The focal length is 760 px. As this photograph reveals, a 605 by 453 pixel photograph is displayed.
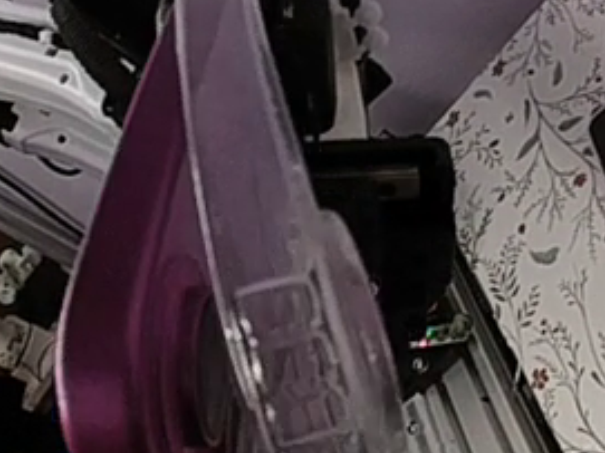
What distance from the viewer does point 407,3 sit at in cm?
70.9

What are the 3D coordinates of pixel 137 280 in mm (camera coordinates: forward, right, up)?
(76, -17, -6)

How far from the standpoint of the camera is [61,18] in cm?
25.4

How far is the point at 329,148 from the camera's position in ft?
0.701

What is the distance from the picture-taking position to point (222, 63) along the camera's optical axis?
0.281 ft

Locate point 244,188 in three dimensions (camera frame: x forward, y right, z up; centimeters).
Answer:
(7.7, -0.6, 0.4)

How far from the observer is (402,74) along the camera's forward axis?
29.56 inches

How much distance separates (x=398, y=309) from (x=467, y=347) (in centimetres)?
31.8

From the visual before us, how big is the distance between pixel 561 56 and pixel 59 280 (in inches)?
39.40

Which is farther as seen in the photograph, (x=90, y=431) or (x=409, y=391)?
(x=409, y=391)

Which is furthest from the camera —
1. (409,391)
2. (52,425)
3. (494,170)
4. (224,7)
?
(52,425)

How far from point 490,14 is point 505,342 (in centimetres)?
36.9

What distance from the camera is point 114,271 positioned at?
76 mm

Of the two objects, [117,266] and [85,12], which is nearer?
[117,266]

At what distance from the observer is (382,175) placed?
0.708 feet

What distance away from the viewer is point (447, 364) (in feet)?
1.765

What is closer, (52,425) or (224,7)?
(224,7)

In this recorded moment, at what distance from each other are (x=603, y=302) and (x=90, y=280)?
16.72 inches

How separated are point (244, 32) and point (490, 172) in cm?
53.8

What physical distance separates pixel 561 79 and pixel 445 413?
0.278 metres

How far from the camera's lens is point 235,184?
77 millimetres

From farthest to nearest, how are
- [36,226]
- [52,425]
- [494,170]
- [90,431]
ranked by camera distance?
[52,425] > [36,226] > [494,170] > [90,431]

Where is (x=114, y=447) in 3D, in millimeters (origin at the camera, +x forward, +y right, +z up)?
(71, -18, -22)
